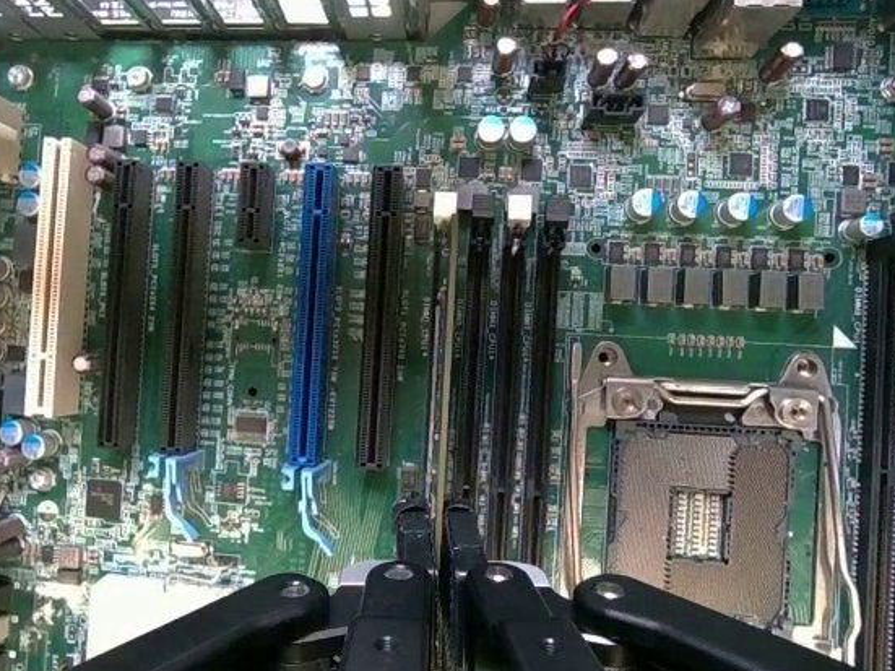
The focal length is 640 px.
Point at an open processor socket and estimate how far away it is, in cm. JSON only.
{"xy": [692, 507], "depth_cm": 18.4}
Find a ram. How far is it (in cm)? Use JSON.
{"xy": [436, 369], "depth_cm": 19.1}
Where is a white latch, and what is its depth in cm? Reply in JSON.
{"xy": [442, 203], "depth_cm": 17.7}
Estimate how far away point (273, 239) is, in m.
0.202
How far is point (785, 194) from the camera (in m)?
0.185
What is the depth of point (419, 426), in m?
0.194
